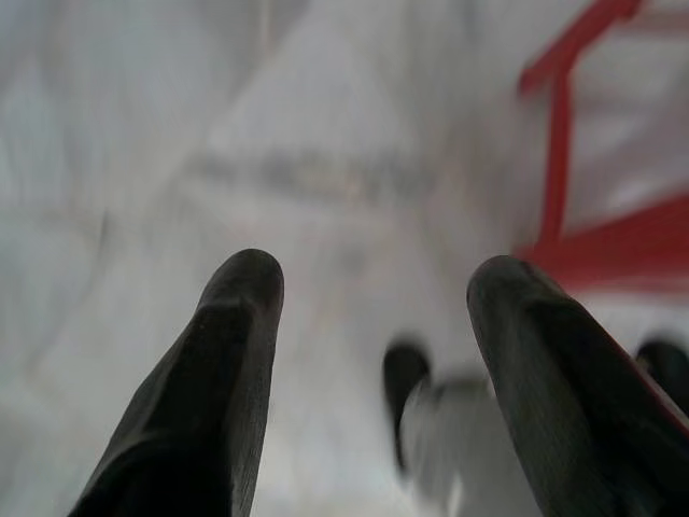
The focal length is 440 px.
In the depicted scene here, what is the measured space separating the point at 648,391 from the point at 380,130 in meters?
0.632

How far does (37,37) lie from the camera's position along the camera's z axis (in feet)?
2.739

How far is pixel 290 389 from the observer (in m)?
0.653

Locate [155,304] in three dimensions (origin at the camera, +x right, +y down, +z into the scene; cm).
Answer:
(-29.6, 6.8, 67.7)

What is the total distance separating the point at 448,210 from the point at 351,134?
0.184 metres

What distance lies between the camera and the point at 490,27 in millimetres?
649

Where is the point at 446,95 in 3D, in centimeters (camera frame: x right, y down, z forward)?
(14.6, -24.5, 65.0)

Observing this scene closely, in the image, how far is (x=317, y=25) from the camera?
2.212 ft

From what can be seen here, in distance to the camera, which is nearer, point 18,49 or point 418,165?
point 418,165

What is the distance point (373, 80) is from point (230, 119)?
0.227m

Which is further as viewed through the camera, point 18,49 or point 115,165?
point 18,49

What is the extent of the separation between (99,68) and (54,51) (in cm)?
12.6

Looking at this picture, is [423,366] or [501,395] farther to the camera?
[423,366]

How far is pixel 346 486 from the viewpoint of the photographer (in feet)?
2.098

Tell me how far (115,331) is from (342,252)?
375 millimetres

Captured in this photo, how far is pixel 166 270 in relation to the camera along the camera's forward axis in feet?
2.223

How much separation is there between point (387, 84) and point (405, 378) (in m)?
0.434

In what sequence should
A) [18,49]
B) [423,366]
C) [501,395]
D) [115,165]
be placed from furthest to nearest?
[18,49] > [115,165] > [423,366] > [501,395]

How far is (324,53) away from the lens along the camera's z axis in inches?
26.40

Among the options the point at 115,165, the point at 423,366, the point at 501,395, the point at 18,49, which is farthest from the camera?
the point at 18,49

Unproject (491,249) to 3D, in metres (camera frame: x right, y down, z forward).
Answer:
(0.207, -0.016, 0.634)

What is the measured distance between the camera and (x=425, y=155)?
649 millimetres

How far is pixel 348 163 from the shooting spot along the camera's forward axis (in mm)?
659
